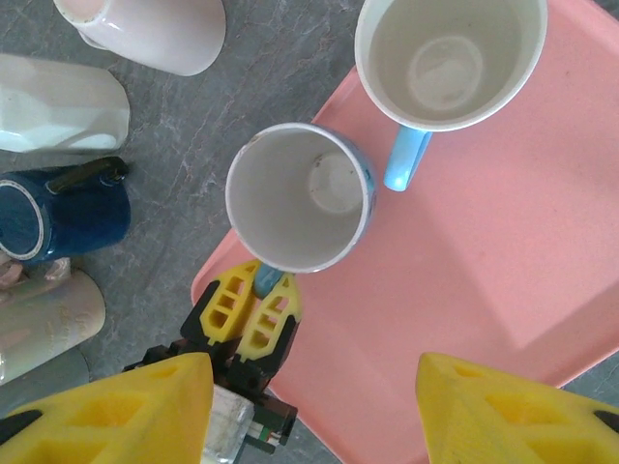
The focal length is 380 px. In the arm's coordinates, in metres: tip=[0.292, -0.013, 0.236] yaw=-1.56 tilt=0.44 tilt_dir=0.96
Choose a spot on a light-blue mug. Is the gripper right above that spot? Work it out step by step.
Light-blue mug: at (450, 58)
Where the gripper would land: (414, 221)
Offset right in the picture ~ 0.018 m
Offset up in the picture ~ 0.116 m
Picture right, in the arm's axes = (cos(yaw), sin(yaw)) = (cos(-1.56), sin(-1.56)) = (0.011, -1.000)
Picture up, in the arm's axes = (-sin(yaw), cos(yaw)) = (1.000, 0.011)
Move = offset right * picture right + offset up * picture up = 0.018 * (0.011, -1.000) + 0.116 * (1.000, 0.011) = (0.116, -0.017) m
Goal = tip + move = (0.292, -0.013) + (0.116, -0.017) = (0.408, -0.030) m
Distance to move = sqrt(0.116**2 + (-0.017)**2) = 0.117 m
Lined up (within 0.02 m)? 0.117 >= 0.02, so no
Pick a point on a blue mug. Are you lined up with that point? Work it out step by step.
Blue mug: at (300, 198)
Where the gripper would land: (414, 221)
Offset right in the picture ~ -0.081 m
Offset up in the picture ~ 0.019 m
Picture right, in the arm's axes = (cos(yaw), sin(yaw)) = (cos(-1.56), sin(-1.56)) = (0.011, -1.000)
Picture up, in the arm's axes = (-sin(yaw), cos(yaw)) = (1.000, 0.011)
Move = offset right * picture right + offset up * picture up = -0.081 * (0.011, -1.000) + 0.019 * (1.000, 0.011) = (0.018, 0.081) m
Goal = tip + move = (0.292, -0.013) + (0.018, 0.081) = (0.310, 0.068) m
Distance to move = sqrt(0.018**2 + 0.081**2) = 0.083 m
Lined up (within 0.02 m)? 0.083 >= 0.02, so no
